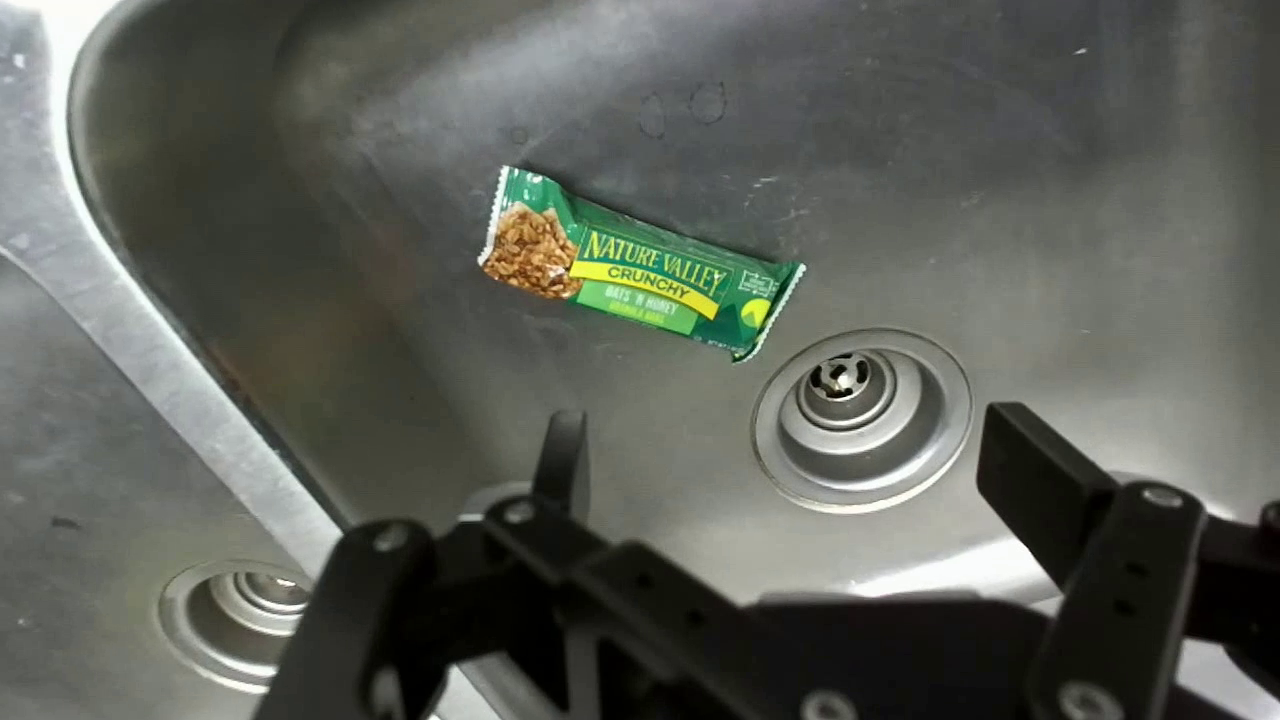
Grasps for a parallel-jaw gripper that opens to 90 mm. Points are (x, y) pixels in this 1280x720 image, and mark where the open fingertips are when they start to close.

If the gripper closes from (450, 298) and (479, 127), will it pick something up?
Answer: No

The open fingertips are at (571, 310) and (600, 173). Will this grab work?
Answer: Yes

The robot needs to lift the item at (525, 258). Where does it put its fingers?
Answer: [[617, 322], [662, 202]]

